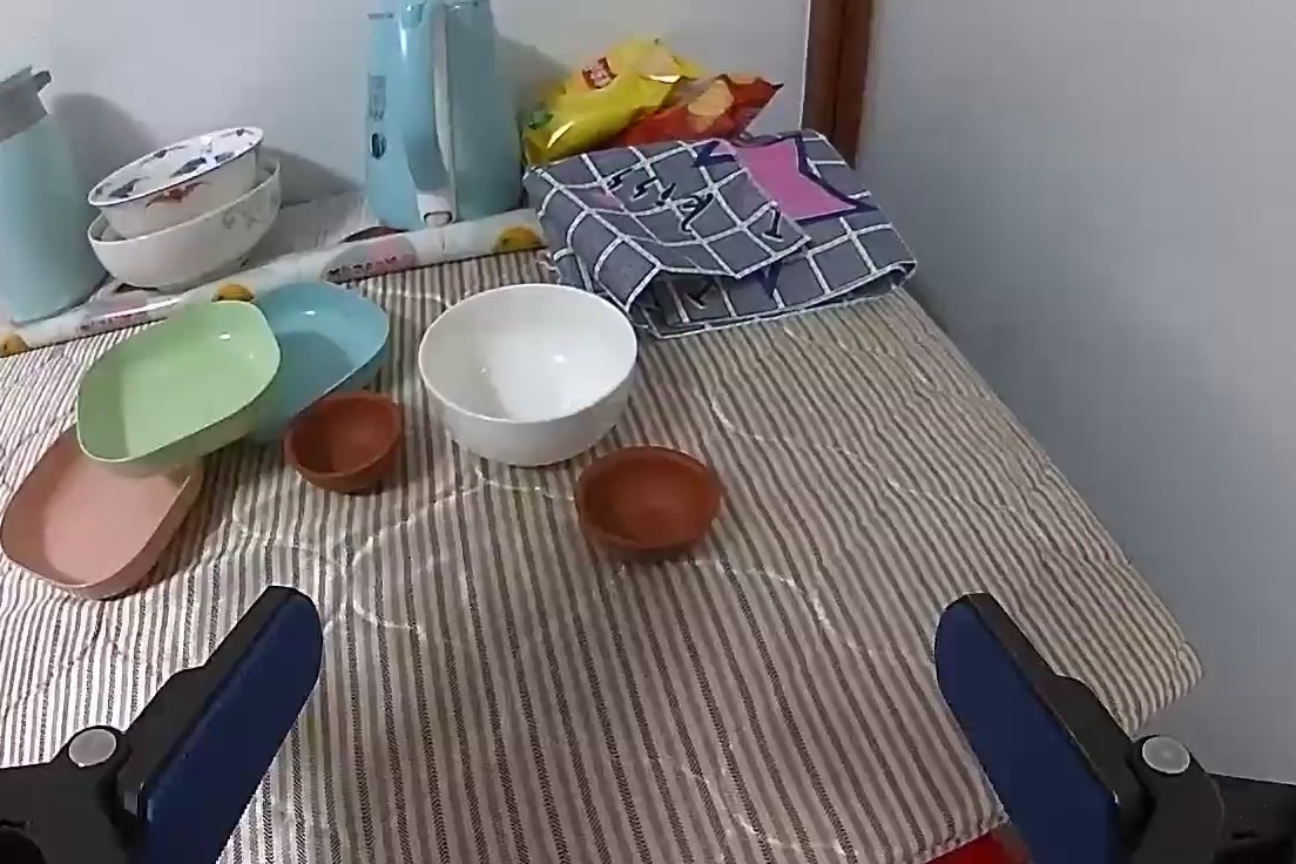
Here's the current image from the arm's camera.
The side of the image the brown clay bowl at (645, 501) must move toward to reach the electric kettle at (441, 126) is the left.
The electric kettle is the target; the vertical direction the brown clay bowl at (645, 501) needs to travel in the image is up.
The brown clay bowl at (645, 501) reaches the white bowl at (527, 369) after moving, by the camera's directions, 0.070 metres to the left, 0.071 metres up and 0.065 metres forward.
